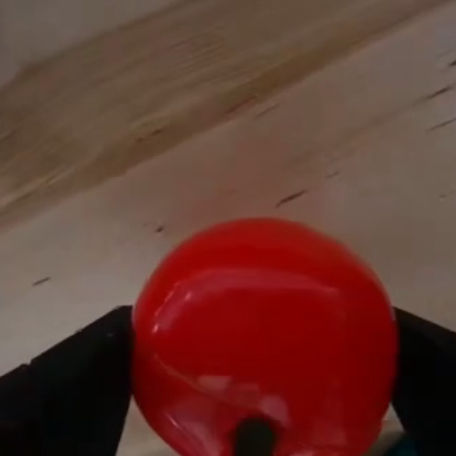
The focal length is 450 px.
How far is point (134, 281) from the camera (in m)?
0.134
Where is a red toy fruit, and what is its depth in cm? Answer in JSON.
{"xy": [267, 343], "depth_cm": 7.9}
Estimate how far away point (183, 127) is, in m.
0.115
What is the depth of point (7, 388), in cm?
6.6
